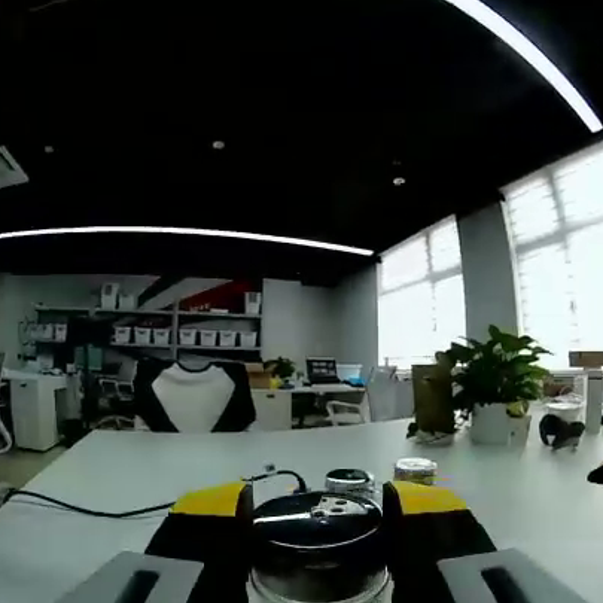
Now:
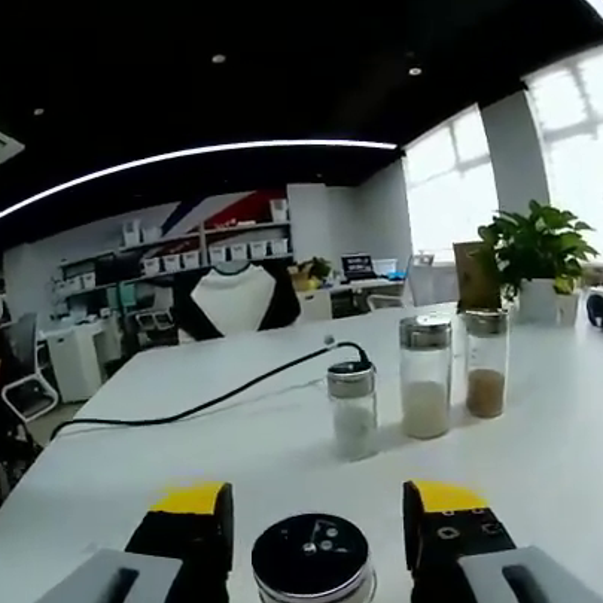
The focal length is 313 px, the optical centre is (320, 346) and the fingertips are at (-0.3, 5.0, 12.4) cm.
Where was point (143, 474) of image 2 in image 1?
[88, 561]
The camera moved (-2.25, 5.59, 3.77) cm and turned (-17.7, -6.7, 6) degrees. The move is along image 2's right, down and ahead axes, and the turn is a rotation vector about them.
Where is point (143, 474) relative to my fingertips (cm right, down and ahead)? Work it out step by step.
Same point in image 1: (88, 561)
Lens distortion: too large to triangulate
Depth: about 27.7 cm
Right of the camera: about -19.0 cm
Down from the camera: about 13.7 cm
From the fingertips = (right, down, depth) - fingertips = (-19.0, 13.7, 27.7) - (-0.3, 5.0, 12.4) = (-18.7, 8.7, 15.3) cm
If I closed now, would that point be between the fingertips? no
